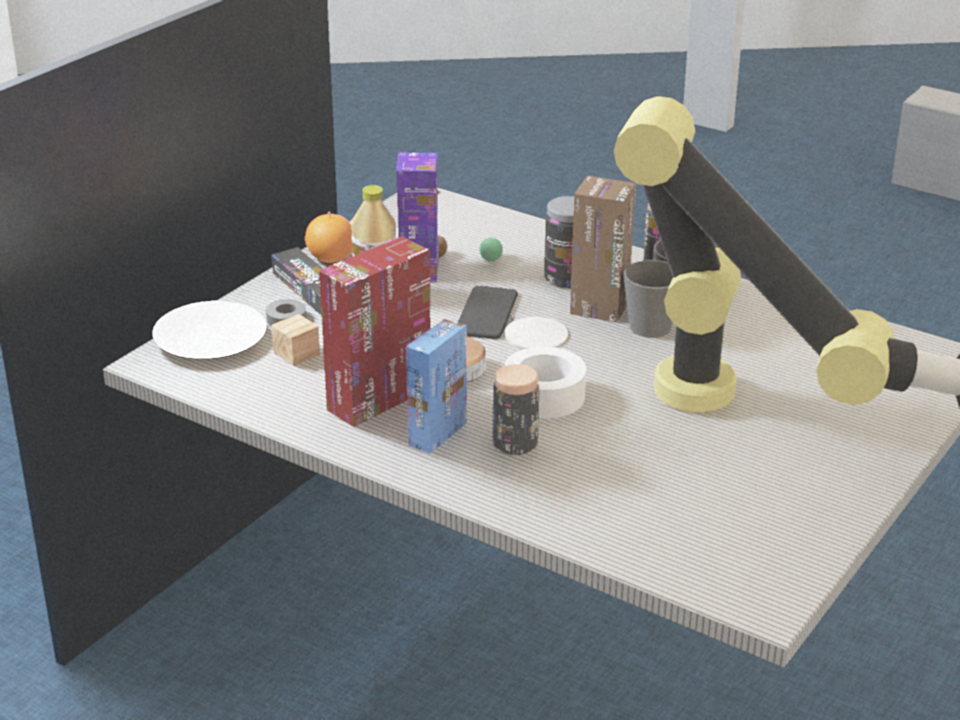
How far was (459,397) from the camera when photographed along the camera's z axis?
222.8 cm

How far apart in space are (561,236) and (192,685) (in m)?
1.004

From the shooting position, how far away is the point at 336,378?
88.37 inches

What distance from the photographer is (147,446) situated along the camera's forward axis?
9.319 feet

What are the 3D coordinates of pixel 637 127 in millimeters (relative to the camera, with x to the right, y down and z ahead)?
(205, -302, 2111)

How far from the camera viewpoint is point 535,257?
2.696 m

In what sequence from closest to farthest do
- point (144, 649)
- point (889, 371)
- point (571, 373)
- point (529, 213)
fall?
1. point (889, 371)
2. point (571, 373)
3. point (144, 649)
4. point (529, 213)

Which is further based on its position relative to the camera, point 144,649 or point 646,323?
point 144,649

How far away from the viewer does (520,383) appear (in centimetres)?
214.7

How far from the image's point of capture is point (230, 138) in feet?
9.128

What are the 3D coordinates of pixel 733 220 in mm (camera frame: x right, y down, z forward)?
(329, -181, 2108)

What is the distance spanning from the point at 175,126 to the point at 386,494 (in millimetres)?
841

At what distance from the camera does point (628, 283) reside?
243.7 centimetres

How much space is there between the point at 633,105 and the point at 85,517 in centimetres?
272.5

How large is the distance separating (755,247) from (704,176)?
11.5cm

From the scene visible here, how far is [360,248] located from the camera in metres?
2.510

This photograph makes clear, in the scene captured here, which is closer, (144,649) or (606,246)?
(606,246)

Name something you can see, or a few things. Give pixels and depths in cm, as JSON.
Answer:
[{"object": "coaster", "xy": [536, 333], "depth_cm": 247.5}, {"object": "box", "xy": [419, 202], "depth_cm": 254.6}]
